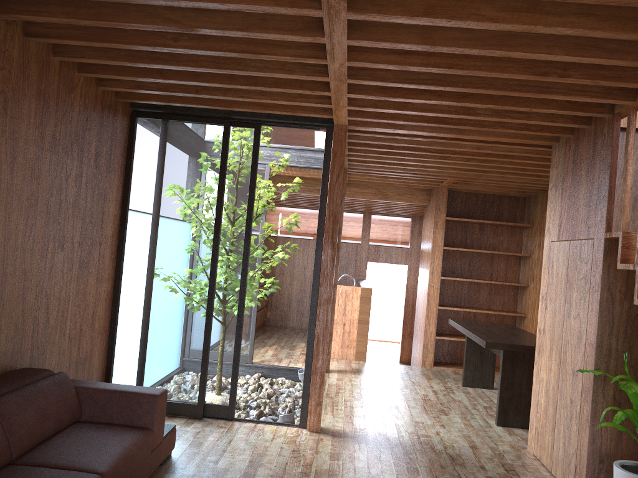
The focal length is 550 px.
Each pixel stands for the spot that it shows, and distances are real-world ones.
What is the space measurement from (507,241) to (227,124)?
4547 millimetres

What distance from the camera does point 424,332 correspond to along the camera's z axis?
6968 millimetres

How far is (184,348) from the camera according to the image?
4.17 m

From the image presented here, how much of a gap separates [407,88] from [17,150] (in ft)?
7.16

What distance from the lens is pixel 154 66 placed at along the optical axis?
3129mm

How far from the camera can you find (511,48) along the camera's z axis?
2.46 m

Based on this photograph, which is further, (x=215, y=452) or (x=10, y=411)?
(x=215, y=452)

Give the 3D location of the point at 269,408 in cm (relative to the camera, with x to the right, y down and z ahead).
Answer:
(-51, 146, 484)

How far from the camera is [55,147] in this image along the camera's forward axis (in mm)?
3207

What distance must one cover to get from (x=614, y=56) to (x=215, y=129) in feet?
9.05

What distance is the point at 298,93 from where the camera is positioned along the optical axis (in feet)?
11.9

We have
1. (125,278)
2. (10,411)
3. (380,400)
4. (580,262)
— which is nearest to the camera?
(10,411)

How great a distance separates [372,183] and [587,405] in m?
4.51

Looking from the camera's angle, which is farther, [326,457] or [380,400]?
[380,400]

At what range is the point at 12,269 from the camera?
9.53 ft

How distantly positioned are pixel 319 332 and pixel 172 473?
142cm

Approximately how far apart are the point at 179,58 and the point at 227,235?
4.95ft

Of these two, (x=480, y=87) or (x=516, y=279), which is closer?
(x=480, y=87)

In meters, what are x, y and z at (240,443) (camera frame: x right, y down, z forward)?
(-0.59, 1.36, 3.72)

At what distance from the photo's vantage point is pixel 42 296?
321cm

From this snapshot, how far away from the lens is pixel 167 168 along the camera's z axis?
4.21m

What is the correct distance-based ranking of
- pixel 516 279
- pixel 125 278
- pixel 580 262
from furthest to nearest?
pixel 516 279 > pixel 125 278 > pixel 580 262

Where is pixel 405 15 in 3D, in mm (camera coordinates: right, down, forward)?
(310, -901, 2197)
